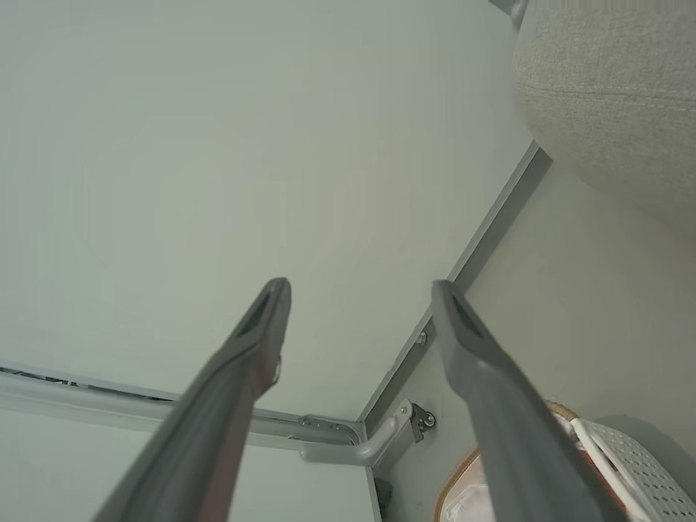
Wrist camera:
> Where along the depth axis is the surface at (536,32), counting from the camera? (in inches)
11 in
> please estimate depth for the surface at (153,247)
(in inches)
25 in
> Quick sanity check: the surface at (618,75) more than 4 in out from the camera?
yep
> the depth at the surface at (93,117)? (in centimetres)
53 cm
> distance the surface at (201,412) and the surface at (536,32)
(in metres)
0.37 m
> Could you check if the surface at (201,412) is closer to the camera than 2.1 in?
nope
